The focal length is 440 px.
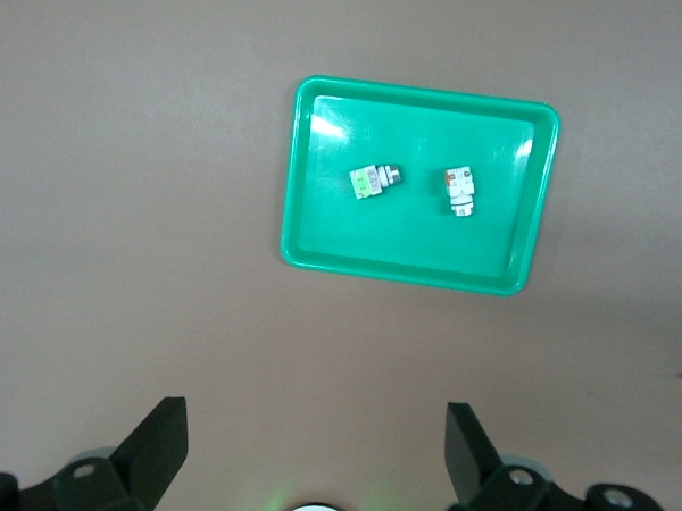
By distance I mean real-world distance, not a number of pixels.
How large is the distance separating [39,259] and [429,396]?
24.49 inches

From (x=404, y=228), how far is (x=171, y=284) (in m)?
0.351

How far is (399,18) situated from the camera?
557 millimetres

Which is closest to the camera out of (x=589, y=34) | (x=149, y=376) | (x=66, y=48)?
(x=589, y=34)

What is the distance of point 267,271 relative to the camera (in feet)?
2.097

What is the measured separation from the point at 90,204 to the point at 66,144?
3.45 inches

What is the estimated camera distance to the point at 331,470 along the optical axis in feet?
2.306

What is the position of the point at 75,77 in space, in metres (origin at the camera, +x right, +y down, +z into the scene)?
(-0.360, -0.241, 0.599)

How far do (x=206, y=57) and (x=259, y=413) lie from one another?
1.720ft

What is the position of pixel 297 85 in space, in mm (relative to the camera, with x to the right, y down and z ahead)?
(-58, -224, 583)

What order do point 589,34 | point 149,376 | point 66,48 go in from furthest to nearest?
1. point 149,376
2. point 66,48
3. point 589,34

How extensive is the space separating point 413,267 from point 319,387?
23.5 centimetres

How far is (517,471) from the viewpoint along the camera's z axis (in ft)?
0.345

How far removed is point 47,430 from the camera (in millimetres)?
722

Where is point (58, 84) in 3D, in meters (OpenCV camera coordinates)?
(-0.386, -0.233, 0.602)

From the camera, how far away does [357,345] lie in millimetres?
654

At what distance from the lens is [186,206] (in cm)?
62.6

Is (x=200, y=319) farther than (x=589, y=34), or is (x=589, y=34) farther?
(x=200, y=319)

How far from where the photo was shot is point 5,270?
66.5 centimetres

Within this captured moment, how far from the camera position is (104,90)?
0.600 meters

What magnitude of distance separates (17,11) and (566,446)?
0.993 metres

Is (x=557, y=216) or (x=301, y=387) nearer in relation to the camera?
(x=557, y=216)
